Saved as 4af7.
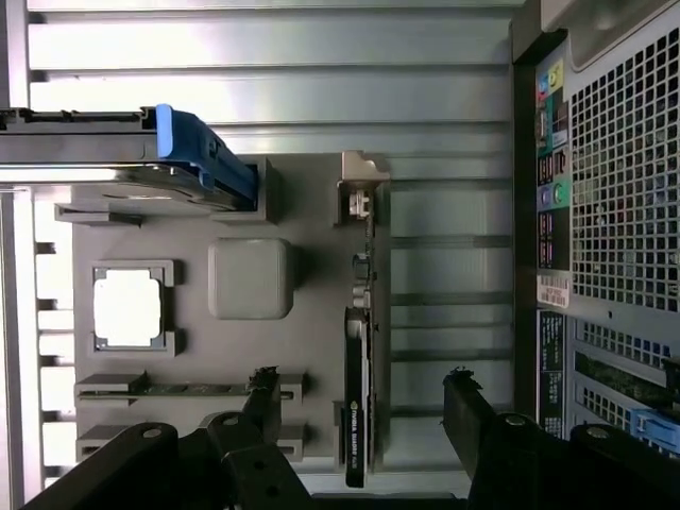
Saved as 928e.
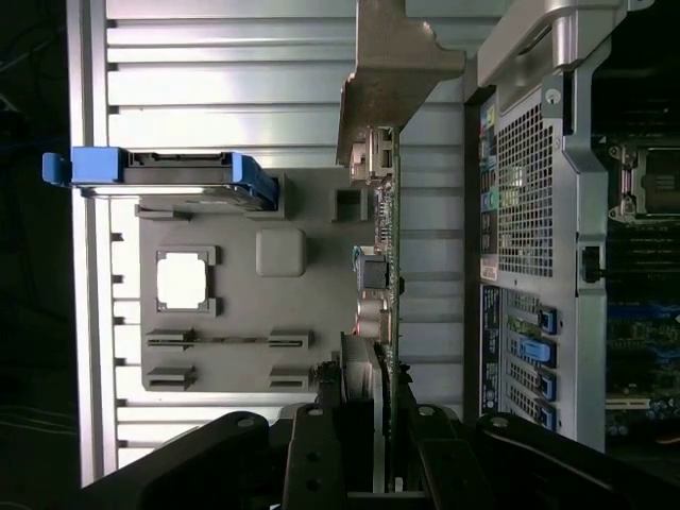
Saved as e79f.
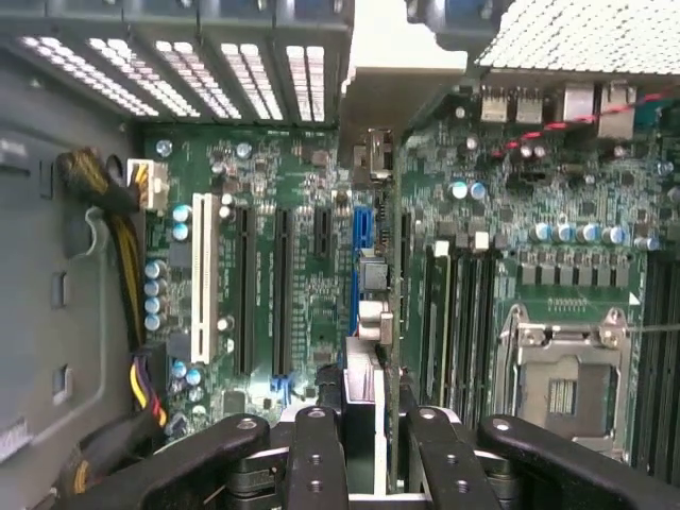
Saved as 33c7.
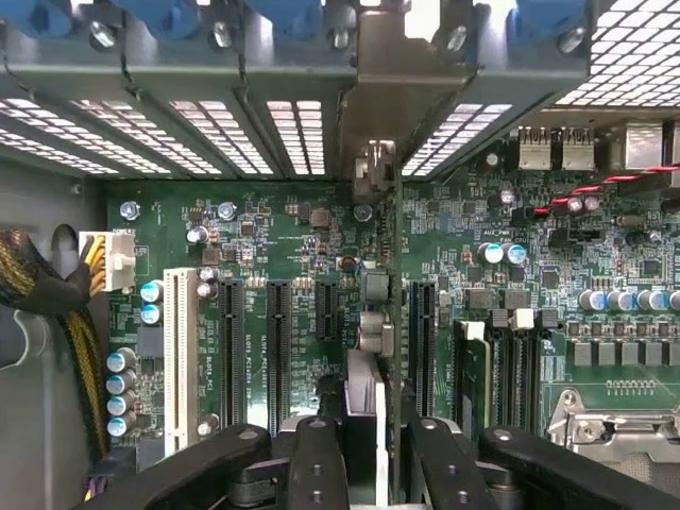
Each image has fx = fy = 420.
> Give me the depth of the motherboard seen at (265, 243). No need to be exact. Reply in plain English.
About 181 mm from the camera.
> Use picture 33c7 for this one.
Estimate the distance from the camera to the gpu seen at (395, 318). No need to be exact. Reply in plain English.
Looks like 119 mm.
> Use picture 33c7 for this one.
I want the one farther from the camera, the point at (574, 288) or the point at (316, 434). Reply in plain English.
The point at (574, 288) is deeper.
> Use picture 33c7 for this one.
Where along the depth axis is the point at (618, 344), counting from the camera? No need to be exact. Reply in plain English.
The point at (618, 344) sits about 181 mm away.
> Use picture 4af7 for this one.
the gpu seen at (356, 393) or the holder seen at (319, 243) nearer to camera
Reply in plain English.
The gpu is nearer the lens.
